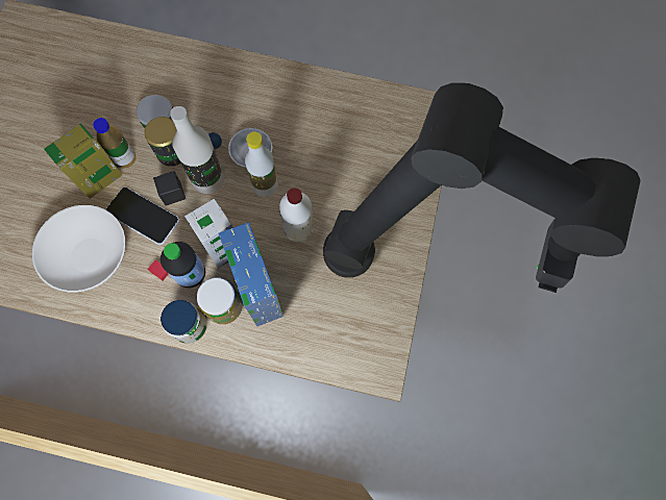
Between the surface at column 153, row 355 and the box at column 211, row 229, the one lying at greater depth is the surface at column 153, row 355.
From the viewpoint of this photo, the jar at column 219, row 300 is 1.18 m away.
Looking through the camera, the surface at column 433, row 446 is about 1.87 m away.
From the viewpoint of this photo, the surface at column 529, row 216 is 2.10 m away.
